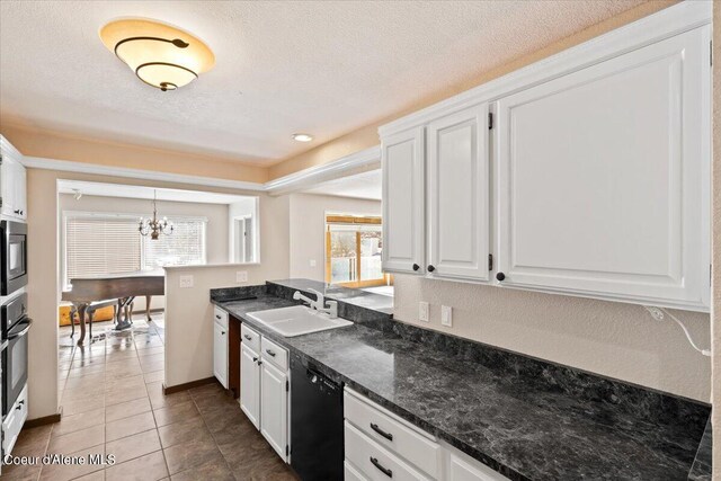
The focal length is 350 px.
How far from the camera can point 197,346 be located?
139 inches

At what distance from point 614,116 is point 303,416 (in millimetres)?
2001

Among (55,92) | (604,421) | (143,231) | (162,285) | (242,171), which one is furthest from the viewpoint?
(143,231)

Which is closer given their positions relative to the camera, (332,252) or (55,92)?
(55,92)

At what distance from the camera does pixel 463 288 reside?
1.92 metres

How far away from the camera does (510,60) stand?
66.0 inches

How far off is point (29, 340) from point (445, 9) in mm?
3638

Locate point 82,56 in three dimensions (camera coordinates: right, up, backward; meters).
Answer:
(-1.30, 0.86, -1.62)

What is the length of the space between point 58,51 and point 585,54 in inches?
85.3

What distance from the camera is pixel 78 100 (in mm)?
2113

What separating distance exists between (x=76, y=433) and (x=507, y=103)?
371cm

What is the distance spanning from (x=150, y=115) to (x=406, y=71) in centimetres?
177

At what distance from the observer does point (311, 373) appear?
1907 mm

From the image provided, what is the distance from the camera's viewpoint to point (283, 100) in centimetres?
215

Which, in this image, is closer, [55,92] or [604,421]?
[604,421]

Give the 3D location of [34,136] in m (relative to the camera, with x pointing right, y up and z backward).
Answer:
(-2.54, 0.81, -2.69)

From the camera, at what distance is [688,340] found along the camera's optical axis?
3.93 feet

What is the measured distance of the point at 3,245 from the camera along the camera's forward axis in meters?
2.17

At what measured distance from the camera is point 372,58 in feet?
5.41

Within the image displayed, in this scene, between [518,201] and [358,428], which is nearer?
[518,201]

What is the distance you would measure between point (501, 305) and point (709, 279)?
2.93 ft

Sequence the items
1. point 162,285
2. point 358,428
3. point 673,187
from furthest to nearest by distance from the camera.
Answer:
point 162,285
point 358,428
point 673,187

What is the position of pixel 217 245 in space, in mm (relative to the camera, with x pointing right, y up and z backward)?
(-3060, -97, -7430)
